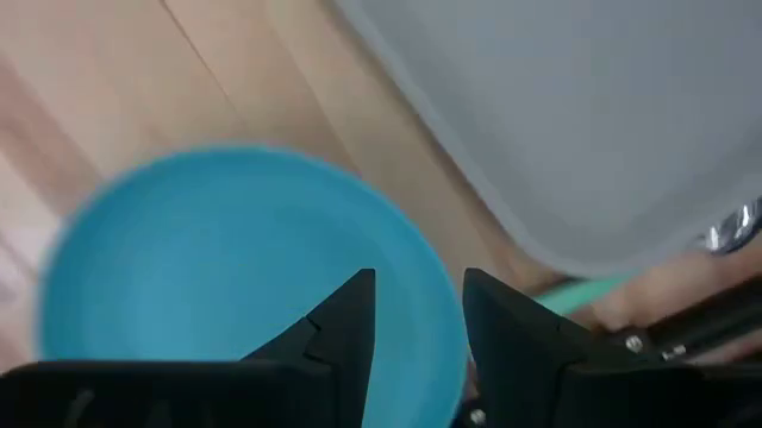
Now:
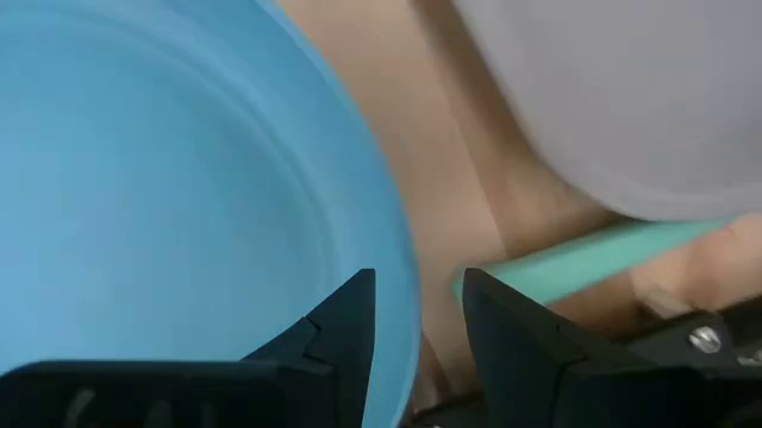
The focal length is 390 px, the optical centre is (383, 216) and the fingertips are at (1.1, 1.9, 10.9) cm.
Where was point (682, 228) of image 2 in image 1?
[613, 279]
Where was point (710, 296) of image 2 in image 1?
[645, 319]
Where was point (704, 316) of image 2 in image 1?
[634, 329]
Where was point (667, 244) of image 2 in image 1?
[606, 289]
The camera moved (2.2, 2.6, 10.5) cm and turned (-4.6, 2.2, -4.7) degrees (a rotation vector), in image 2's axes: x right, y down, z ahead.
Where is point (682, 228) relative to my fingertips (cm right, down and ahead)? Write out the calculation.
Match in image 1: (613, 279)
Lens distortion: small
Without the rotation = (613, 279) rotated by (4.6, -2.2, 4.7) degrees = (586, 264)
Shift in x = 586 - 682 = -96 px
Pixels from centre = 586 - 383 = 203 px
Depth = (focal length * move right - pixels from centre * move ahead) / shift = (390 * 2.2 - 203 * 10.5) / (-96) = (858 - 2131.5) / (-96) = -1273.5 / (-96) = 13.3 cm
Right of the camera: about 10.4 cm
Down from the camera: about 0.4 cm
From the fingertips = (right, down, depth) - fingertips = (10.4, 0.4, 13.3) - (1.1, 1.9, 10.9) = (9.3, -1.5, 2.4) cm
Would closing now pinch that exact spot? no
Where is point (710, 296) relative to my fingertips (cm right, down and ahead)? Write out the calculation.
Match in image 1: (645, 319)
Lens distortion: small
Without the rotation = (645, 319) rotated by (4.6, -2.2, 4.7) degrees = (611, 304)
Shift in x = 611 - 710 = -99 px
Pixels from centre = 611 - 383 = 228 px
Depth = (focal length * move right - pixels from centre * move ahead) / shift = (390 * 2.2 - 228 * 10.5) / (-99) = (858 - 2394) / (-99) = -1536 / (-99) = 15.5 cm
Right of the camera: about 13.2 cm
Down from the camera: about 3.2 cm
From the fingertips = (right, down, depth) - fingertips = (13.2, 3.2, 15.5) - (1.1, 1.9, 10.9) = (12.1, 1.3, 4.6) cm
Would closing now pinch that exact spot? no
